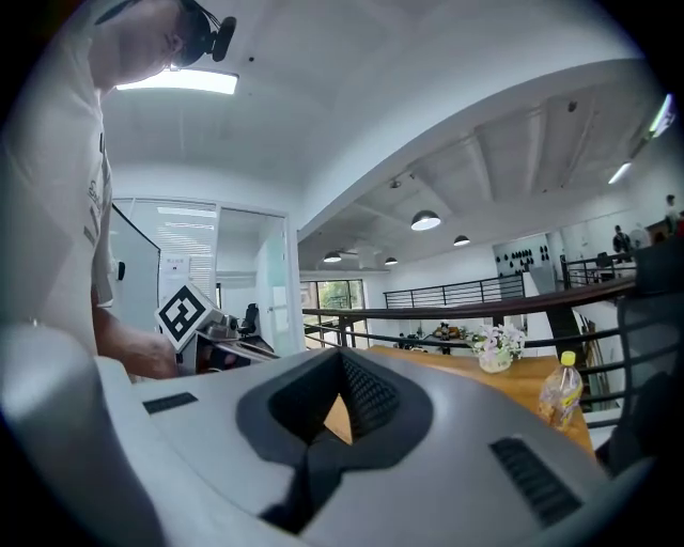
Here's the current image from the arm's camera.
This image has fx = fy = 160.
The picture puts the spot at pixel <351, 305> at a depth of 6.67 m.
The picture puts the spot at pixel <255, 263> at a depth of 4.33 m.
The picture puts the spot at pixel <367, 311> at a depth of 1.36 m.
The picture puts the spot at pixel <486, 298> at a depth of 4.45 m.
